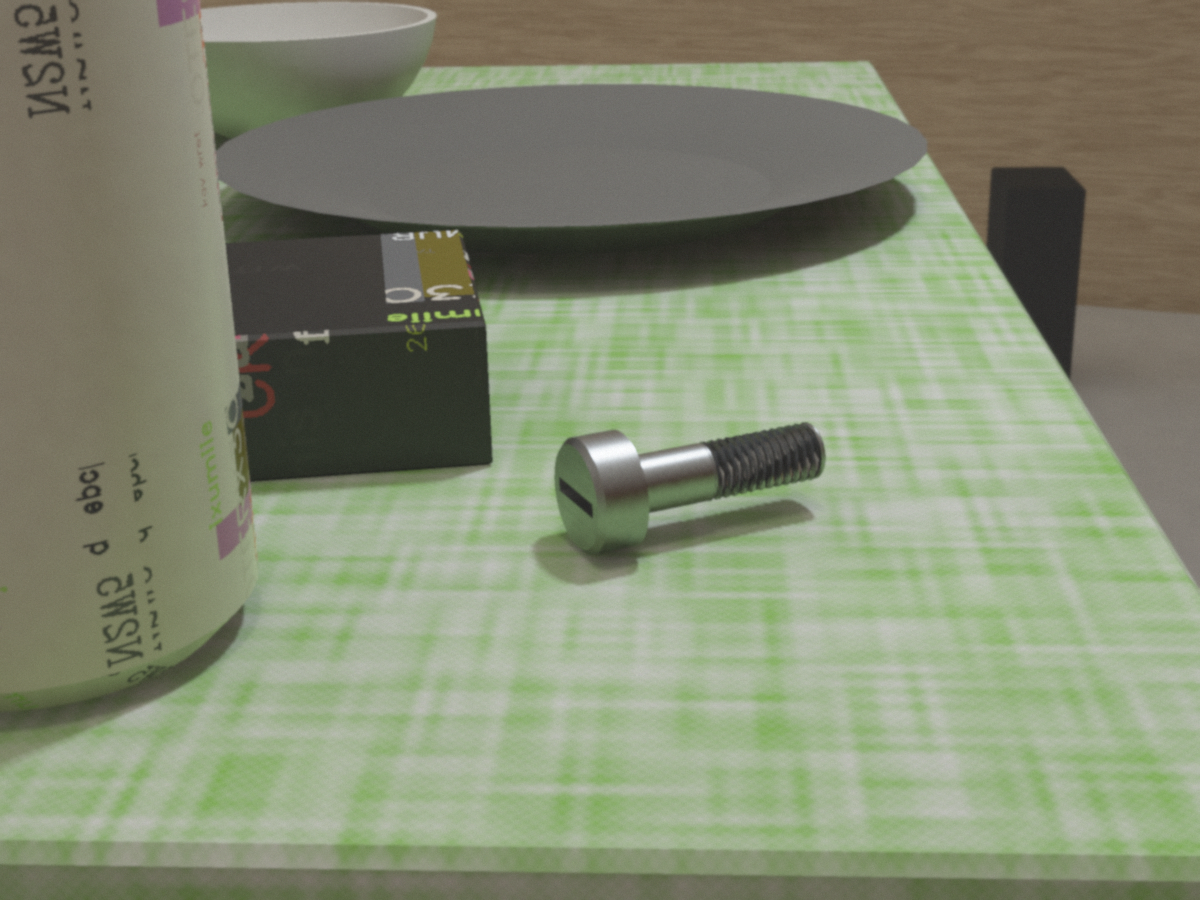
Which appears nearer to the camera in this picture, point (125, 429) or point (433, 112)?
point (125, 429)

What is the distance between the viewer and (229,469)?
0.771ft

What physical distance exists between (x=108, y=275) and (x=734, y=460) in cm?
10.8

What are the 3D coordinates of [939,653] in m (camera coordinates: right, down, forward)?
(0.048, 0.028, 0.237)

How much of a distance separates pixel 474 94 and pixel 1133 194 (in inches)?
107.09

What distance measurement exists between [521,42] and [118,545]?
3282 millimetres

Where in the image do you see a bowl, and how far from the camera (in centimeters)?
(308,65), 55.7 centimeters

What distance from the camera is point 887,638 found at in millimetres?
241

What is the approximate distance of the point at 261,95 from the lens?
563mm

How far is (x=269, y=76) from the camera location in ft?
1.829

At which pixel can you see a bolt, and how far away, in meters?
(643, 484), 0.261 meters

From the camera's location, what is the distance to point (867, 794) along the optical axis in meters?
0.204

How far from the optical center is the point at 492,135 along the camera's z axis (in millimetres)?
558

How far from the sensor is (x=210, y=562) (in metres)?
0.232

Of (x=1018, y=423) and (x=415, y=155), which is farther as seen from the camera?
(x=415, y=155)

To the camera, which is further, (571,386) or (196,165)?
(571,386)

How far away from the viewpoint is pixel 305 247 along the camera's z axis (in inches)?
13.67

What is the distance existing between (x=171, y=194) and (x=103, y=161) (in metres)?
0.012

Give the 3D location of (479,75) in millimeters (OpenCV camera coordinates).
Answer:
(-52, -161, 727)
